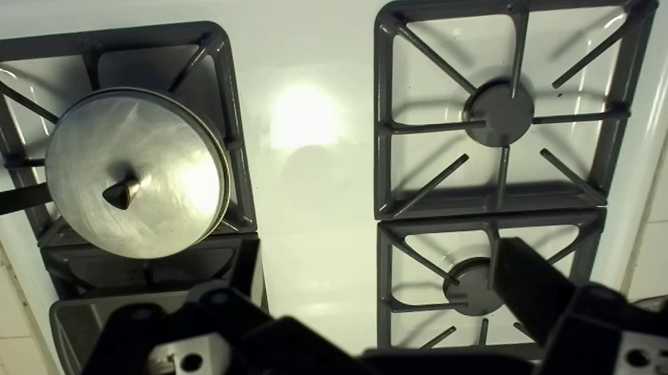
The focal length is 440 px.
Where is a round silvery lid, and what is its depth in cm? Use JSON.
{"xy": [136, 163], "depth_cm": 37.6}
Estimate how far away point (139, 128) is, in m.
0.367
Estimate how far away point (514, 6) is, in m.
0.409
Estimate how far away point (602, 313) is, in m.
0.108
